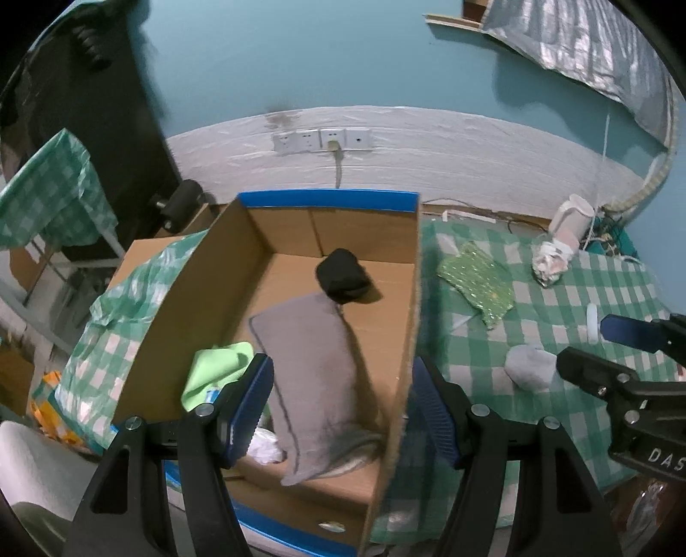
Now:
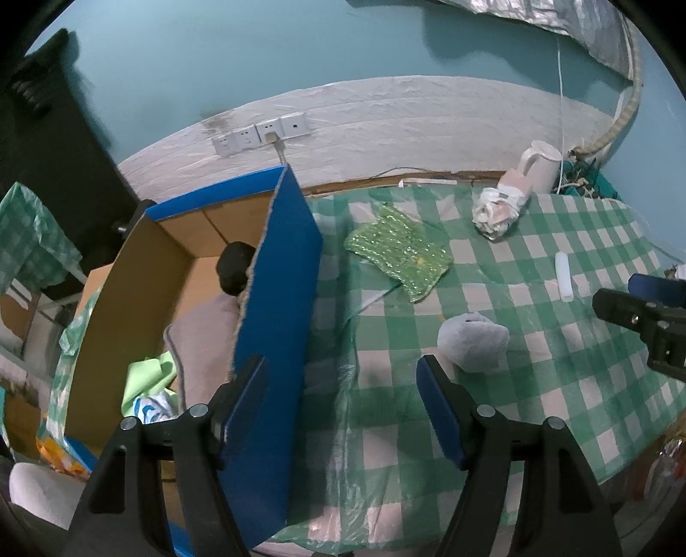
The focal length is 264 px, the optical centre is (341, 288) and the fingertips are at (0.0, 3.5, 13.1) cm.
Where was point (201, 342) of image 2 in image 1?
[309, 340]
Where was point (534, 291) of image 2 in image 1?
[570, 333]
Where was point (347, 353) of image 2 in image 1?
[442, 365]
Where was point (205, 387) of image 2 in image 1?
[323, 386]
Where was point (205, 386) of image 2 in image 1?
[322, 386]
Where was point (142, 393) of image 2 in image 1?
[210, 383]
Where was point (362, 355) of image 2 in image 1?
[452, 368]
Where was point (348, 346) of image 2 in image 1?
[443, 360]
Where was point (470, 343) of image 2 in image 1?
[533, 367]
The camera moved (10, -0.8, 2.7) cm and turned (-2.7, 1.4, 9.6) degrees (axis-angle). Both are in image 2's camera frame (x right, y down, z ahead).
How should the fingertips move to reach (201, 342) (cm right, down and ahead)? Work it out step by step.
In image 1: (309, 340)
Lens distortion: too large to triangulate
Depth ≈ 22.7 cm
Right of the camera ≈ -13.6 cm
Down from the camera ≈ 5.2 cm
Offset = (right, down, depth) - fingertips = (-13.6, 5.2, 22.7) - (0.0, 3.5, 13.1) = (-13.6, 1.7, 9.6) cm
Would the fingertips close on that exact spot? no
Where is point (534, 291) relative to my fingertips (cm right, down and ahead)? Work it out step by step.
In image 1: (570, 333)
Lens distortion: too large to triangulate
Depth ≈ 25.0 cm
Right of the camera ≈ 22.8 cm
Down from the camera ≈ 0.3 cm
Offset = (right, down, depth) - fingertips = (22.8, 0.3, 25.0) - (0.0, 3.5, 13.1) = (22.8, -3.2, 11.9) cm
Would the fingertips close on that exact spot? no
